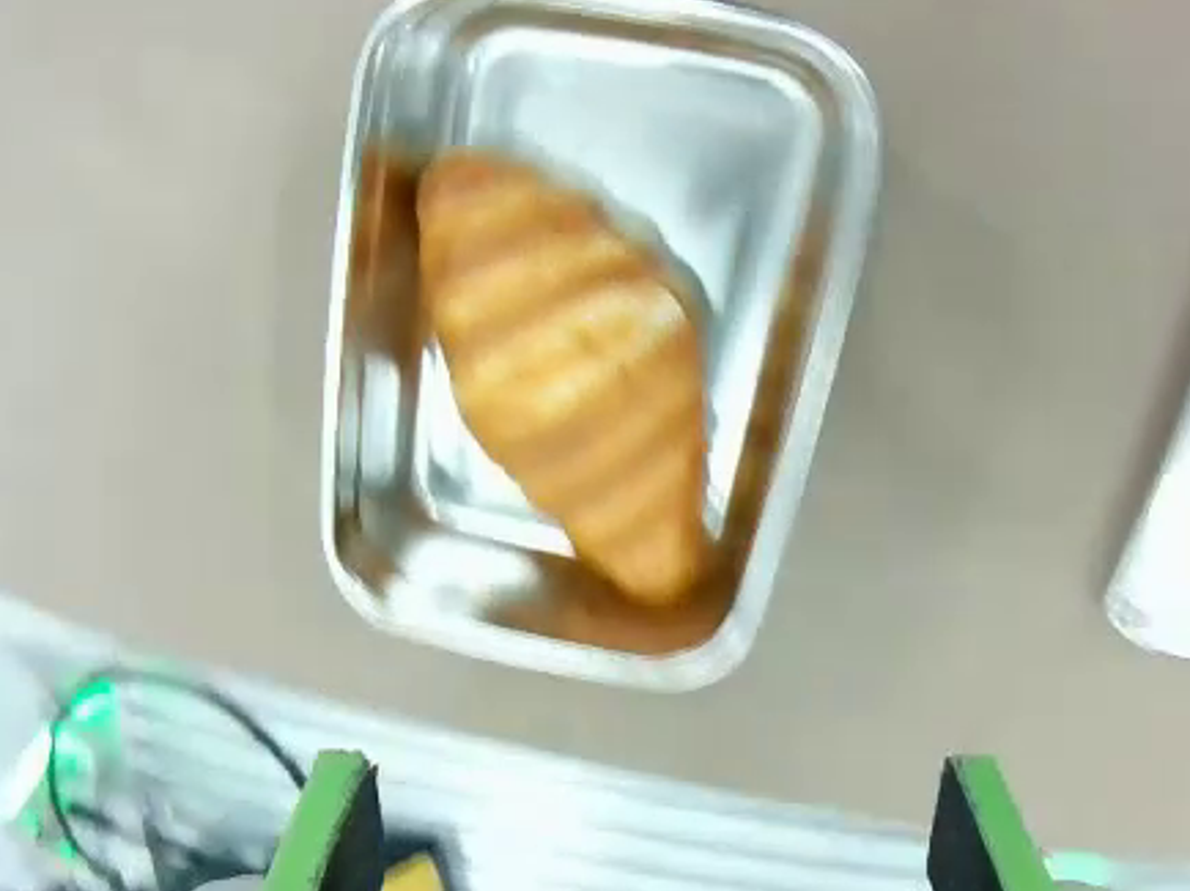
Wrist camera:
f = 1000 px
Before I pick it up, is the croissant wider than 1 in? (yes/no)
yes
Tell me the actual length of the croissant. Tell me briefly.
Looks like 5.0 in.
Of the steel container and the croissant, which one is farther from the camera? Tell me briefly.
The croissant, I'd say.
